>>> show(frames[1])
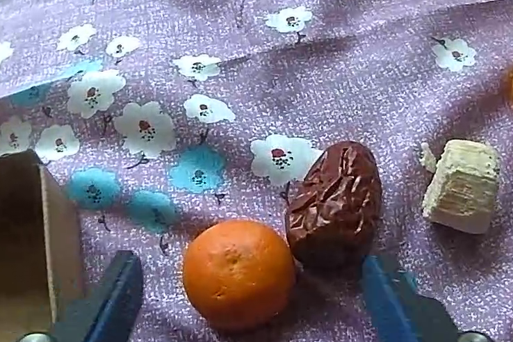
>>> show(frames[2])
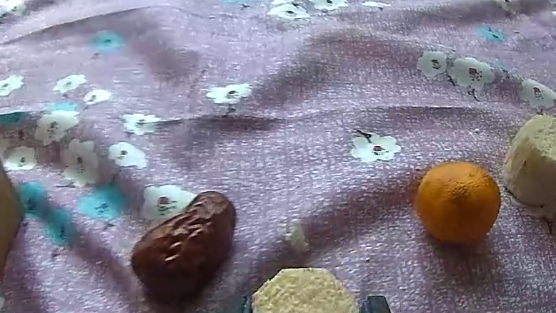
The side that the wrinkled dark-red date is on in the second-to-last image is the right.
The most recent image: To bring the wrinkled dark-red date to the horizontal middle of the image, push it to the right.
